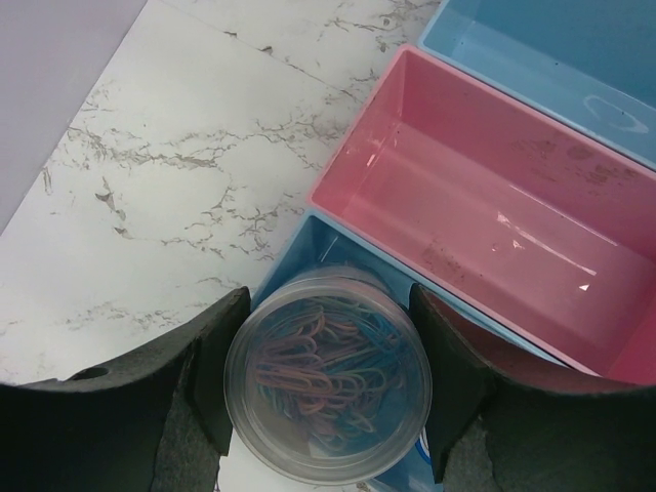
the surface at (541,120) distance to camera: 5.7 inches
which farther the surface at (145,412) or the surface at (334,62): The surface at (334,62)
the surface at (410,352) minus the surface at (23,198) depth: -5.3 inches
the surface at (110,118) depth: 9.8 inches
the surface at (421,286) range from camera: 5.6 inches
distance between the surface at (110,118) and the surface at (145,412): 9.4 inches
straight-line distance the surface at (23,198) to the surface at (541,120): 11.5 inches
